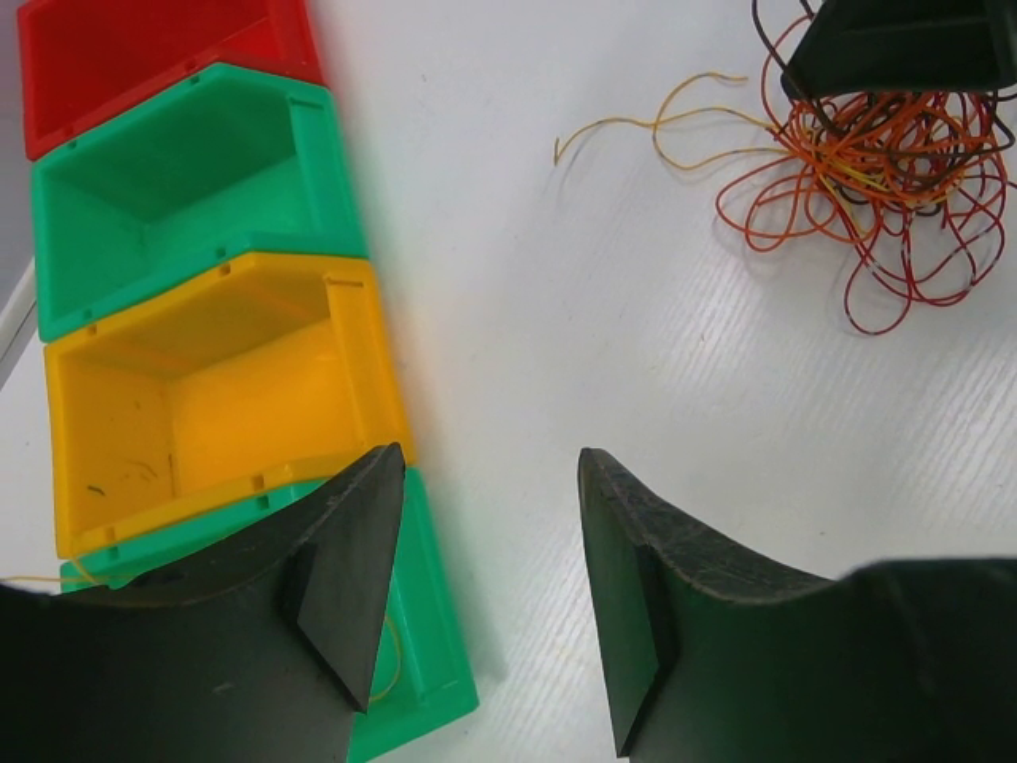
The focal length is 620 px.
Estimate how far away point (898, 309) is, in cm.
29.4
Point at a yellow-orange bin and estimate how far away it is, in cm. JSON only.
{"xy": [207, 414], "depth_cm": 39.0}
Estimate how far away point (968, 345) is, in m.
0.283
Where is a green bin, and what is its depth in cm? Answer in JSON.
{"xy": [191, 205], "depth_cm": 42.5}
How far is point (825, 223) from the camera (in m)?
0.309
